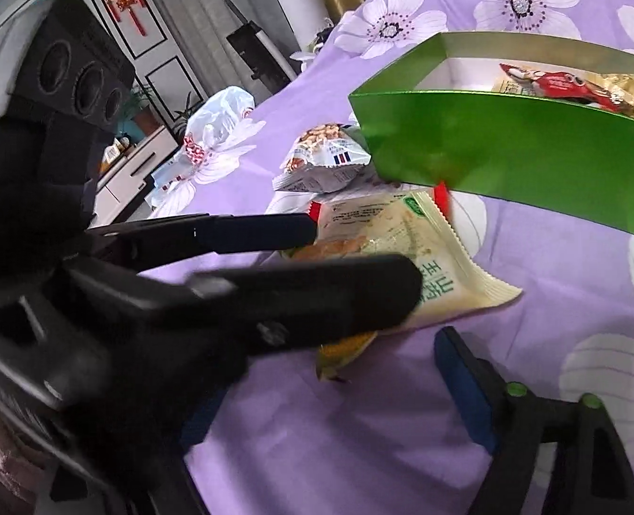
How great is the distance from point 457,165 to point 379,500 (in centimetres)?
17.7

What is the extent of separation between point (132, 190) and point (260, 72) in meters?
1.219

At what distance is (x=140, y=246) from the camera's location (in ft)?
0.350

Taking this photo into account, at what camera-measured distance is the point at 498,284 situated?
0.116m

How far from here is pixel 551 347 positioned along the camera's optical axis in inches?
3.50

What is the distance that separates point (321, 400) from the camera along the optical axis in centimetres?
12.0

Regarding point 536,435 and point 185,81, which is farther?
point 185,81

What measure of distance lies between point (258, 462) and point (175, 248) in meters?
0.104

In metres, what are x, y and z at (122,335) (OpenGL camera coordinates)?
(-0.026, -0.010, -0.032)

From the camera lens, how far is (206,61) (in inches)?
67.27

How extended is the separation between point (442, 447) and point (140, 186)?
2.157 metres

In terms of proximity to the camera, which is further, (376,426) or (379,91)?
(379,91)

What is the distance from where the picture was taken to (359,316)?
0.062 metres

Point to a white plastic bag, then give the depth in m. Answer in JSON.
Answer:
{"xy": [216, 124], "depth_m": 0.705}

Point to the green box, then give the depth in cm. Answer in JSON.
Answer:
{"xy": [552, 166], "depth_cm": 10.8}

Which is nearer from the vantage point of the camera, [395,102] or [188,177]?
[395,102]

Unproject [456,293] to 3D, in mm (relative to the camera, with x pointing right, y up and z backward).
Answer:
(59, -16, -113)

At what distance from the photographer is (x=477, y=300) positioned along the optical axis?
11.2 centimetres

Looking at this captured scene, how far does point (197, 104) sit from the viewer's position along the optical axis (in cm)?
199.4
